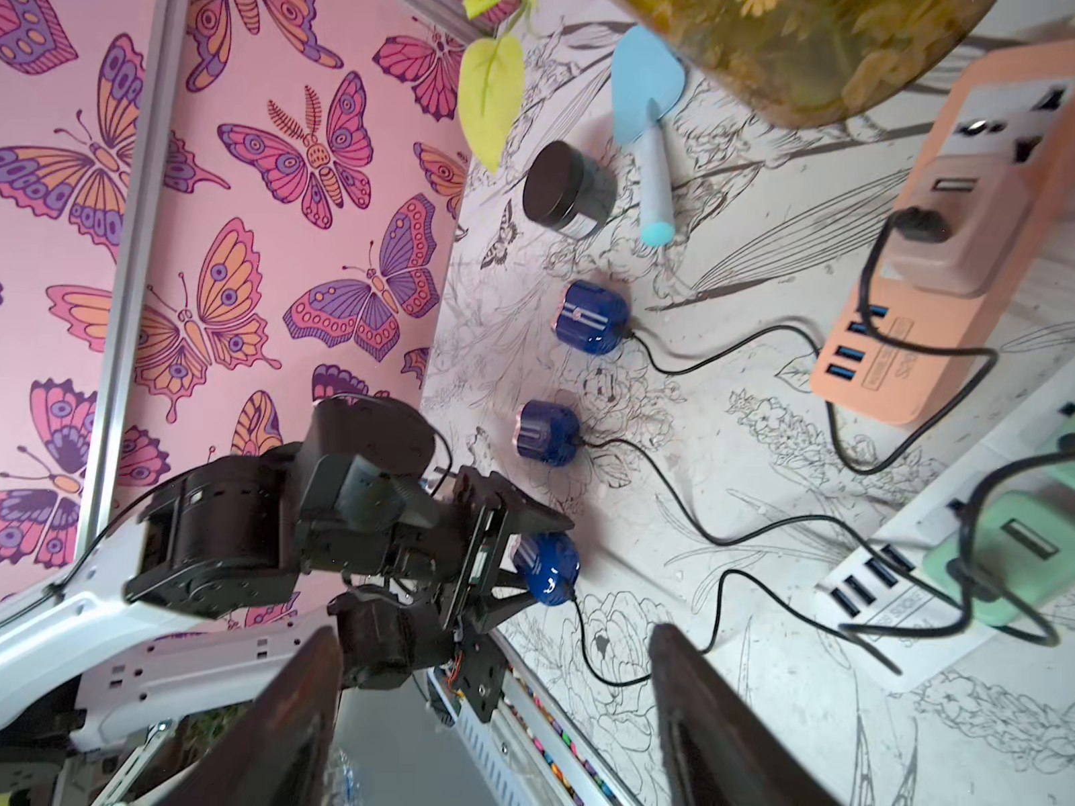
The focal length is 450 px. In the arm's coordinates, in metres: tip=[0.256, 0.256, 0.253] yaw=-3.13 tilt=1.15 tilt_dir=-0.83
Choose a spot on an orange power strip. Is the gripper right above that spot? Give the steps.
Orange power strip: pixel (906, 386)
Going straight down, the gripper lands at: (881, 593)
Offset right in the image ≈ 0.026 m
Offset up in the image ≈ 0.086 m
Image right, in the arm's axes = (cos(yaw), sin(yaw)) = (cos(-3.13), sin(-3.13)) = (-1.000, -0.012)
Image up, in the arm's axes = (-sin(yaw), cos(yaw)) = (0.012, -1.000)
Move = offset right × image right + offset up × image up = 0.026 × (-1.000, -0.012) + 0.086 × (0.012, -1.000) = (-0.025, -0.086) m
Target = tip + move = (0.256, 0.256) + (-0.025, -0.086) = (0.231, 0.170) m
Length of the move = √((-0.025)² + (-0.086)²) = 0.090 m
Lined up (within 0.02 m)? 0.090 ≥ 0.02, so no
